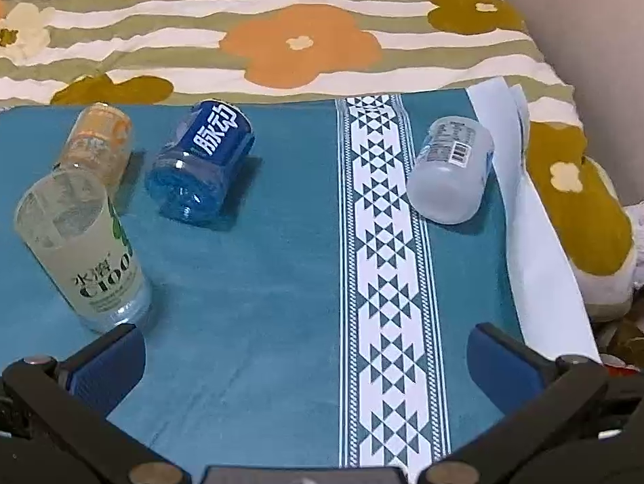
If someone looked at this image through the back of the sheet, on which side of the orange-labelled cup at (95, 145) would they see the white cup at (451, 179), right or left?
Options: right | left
left
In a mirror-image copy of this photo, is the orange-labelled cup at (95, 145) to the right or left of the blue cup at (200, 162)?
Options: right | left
right
